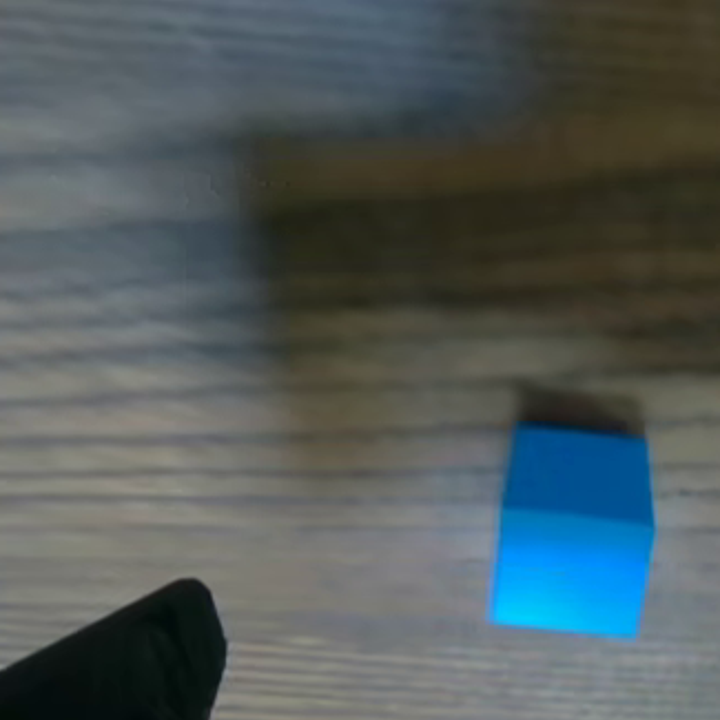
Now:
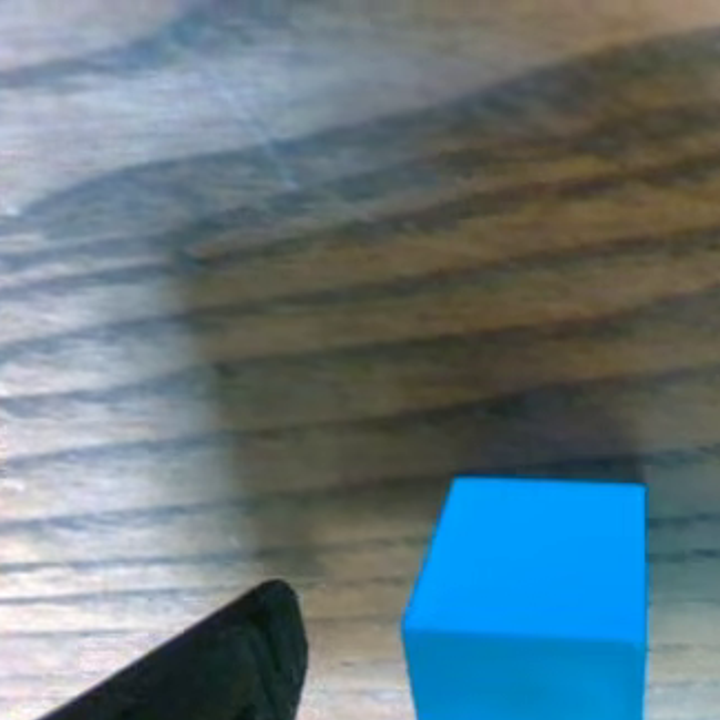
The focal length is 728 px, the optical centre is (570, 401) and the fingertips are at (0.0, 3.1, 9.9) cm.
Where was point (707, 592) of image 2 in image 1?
[683, 520]
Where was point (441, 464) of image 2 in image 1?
[507, 416]
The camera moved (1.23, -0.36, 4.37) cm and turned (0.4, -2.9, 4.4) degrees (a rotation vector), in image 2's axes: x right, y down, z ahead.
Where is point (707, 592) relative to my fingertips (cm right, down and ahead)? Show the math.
In image 1: (683, 520)
Lens distortion: small
With the camera's turn undone = (683, 520) rotated by (-0.4, 2.9, -4.4) degrees = (730, 516)
Parallax in y = 516 - 592 = -76 px
Pixels from centre = 516 - 401 = 115 px
Depth = (focal length · move down - pixels from centre · move ahead) / parallax = (728 · (-0.36) - 115 · 4.37) / (-76) = (-262.08 - 502.55) / (-76) = -764.63 / (-76) = 10.1 cm
Right of the camera = (x - centre x) · depth / focal length = (707 - 570) · 10.1 / 728 = 1.9 cm
Down from the camera = (y - centre y) · depth / focal length = (592 - 401) · 10.1 / 728 = 2.6 cm
From the fingertips = (right, down, depth) - fingertips = (1.9, 2.6, 10.1) - (0.0, 3.1, 9.9) = (1.9, -0.5, 0.2) cm
If I closed now, would that point be between the fingertips? yes
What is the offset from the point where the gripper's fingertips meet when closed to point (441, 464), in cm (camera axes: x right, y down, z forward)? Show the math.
In image 1: (507, 416)
Lens distortion: small
With the camera's turn undone = (507, 416) rotated by (-0.4, 2.9, -4.4) degrees = (545, 424)
Parallax in x = 545 - 441 = 104 px
Pixels from centre = 545 - 570 = -25 px
Depth = (focal length · move right - pixels from centre · move ahead) / parallax = (728 · 1.23 - (-25) · 4.37) / 104 = (895.44 - (-109.25)) / 104 = 1004.69 / 104 = 9.7 cm
Right of the camera = (x - centre x) · depth / focal length = (441 - 570) · 9.7 / 728 = -1.7 cm
Down from the camera = (y - centre y) · depth / focal length = (464 - 401) · 9.7 / 728 = 0.8 cm
From the fingertips = (right, down, depth) - fingertips = (-1.7, 0.8, 9.7) - (0.0, 3.1, 9.9) = (-1.7, -2.3, -0.2) cm
If I closed now, would that point be between the fingertips? no
